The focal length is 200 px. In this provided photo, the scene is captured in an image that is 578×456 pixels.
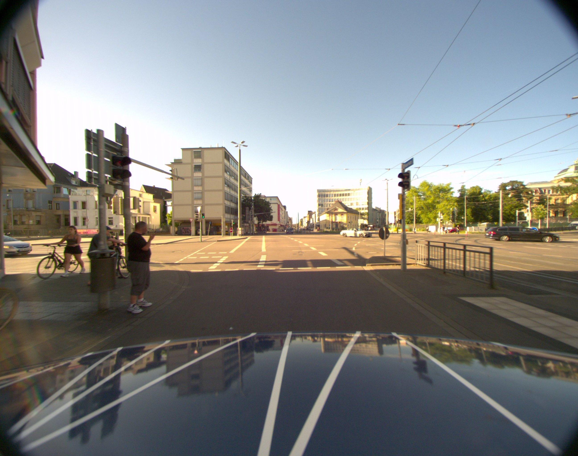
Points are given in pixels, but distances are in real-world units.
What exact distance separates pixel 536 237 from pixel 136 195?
231ft

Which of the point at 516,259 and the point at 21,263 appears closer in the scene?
the point at 516,259

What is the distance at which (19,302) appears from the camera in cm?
467

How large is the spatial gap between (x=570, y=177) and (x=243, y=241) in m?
129

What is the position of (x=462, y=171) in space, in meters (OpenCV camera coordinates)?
(15.50, -5.30, 18.23)

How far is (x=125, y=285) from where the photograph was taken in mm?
3734

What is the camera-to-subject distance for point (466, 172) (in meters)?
18.1

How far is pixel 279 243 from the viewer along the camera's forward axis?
19799 mm

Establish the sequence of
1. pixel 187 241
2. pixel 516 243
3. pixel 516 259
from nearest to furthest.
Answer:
pixel 516 259, pixel 516 243, pixel 187 241

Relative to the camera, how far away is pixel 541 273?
6.74 metres

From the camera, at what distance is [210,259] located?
38.0 feet

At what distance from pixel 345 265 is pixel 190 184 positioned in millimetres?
45665

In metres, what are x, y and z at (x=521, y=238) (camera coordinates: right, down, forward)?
(21.52, 0.77, 18.91)

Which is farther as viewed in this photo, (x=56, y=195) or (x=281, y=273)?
(x=56, y=195)

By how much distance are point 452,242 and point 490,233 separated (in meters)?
5.05

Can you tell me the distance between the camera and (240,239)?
81.9 ft

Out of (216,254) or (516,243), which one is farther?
(516,243)

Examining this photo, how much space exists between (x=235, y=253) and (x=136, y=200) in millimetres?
52680

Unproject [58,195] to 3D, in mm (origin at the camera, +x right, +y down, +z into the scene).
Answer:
(-56383, -8507, 49523)

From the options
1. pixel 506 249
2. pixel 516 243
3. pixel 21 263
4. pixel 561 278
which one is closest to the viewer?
pixel 561 278

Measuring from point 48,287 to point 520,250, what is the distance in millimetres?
22249

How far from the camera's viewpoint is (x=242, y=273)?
7579 millimetres

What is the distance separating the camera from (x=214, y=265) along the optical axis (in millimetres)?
9663
